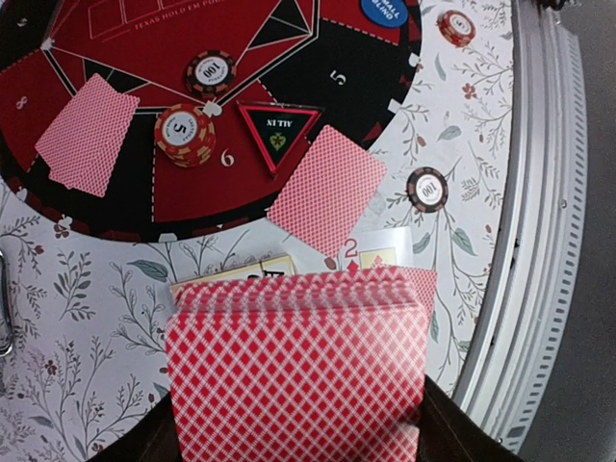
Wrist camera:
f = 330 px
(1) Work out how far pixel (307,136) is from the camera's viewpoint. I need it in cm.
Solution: 25.2
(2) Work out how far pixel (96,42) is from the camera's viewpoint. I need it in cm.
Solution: 22.9
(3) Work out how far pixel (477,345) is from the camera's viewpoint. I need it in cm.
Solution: 27.0
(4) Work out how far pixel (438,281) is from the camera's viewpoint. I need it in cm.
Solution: 26.5
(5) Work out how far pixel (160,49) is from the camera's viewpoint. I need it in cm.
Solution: 23.7
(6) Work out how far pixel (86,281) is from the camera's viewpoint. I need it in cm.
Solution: 22.5
